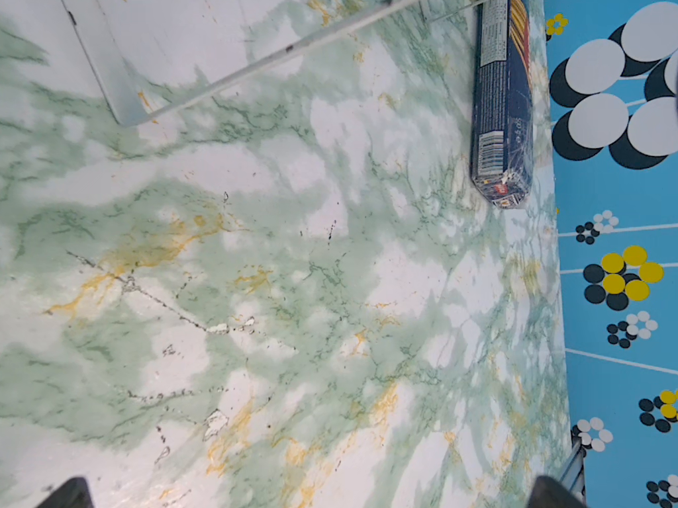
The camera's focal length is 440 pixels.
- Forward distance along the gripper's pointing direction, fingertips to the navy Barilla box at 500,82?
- approx. 369 mm
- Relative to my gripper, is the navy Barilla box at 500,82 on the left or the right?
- right
